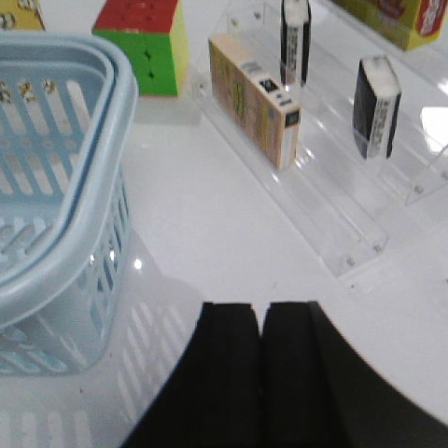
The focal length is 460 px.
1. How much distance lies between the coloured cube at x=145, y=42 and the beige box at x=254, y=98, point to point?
about 15 cm
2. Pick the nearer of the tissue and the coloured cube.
the tissue
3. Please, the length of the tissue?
about 8 cm
